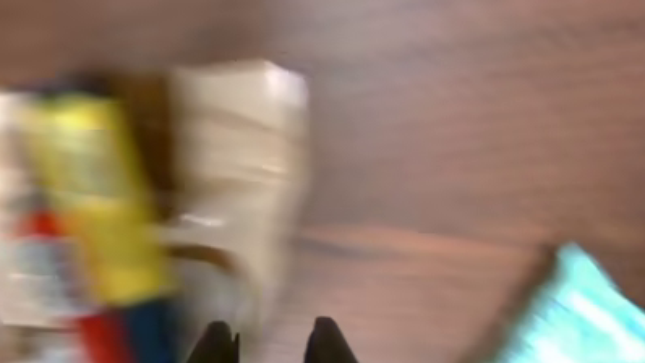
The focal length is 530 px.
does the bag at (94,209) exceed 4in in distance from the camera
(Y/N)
Y.
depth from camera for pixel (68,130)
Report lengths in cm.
Around 18.3cm.
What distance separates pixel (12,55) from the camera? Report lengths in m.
Around 0.207m.
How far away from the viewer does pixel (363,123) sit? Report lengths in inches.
Around 9.0in.
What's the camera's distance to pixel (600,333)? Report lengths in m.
Around 0.240m.
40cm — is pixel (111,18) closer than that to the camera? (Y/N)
Y.
